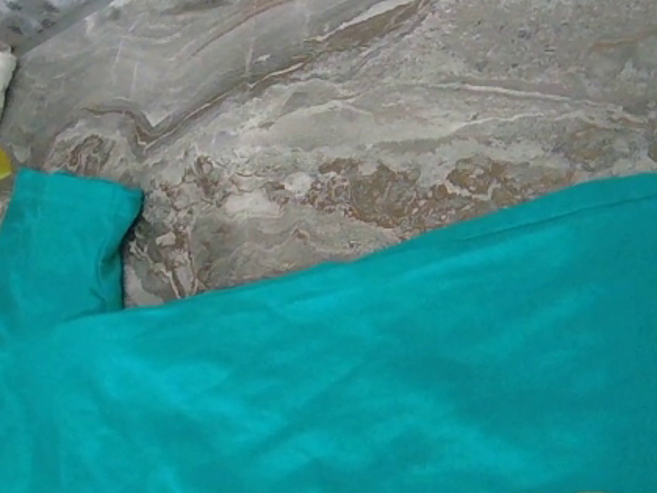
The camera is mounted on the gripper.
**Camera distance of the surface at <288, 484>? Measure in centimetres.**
24.7 centimetres

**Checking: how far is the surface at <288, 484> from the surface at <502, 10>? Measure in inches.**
8.6 inches

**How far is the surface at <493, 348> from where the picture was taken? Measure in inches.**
8.6 inches

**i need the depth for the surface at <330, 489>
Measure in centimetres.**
23.5 centimetres

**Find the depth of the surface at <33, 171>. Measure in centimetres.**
44.7 centimetres

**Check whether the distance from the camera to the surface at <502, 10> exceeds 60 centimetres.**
No

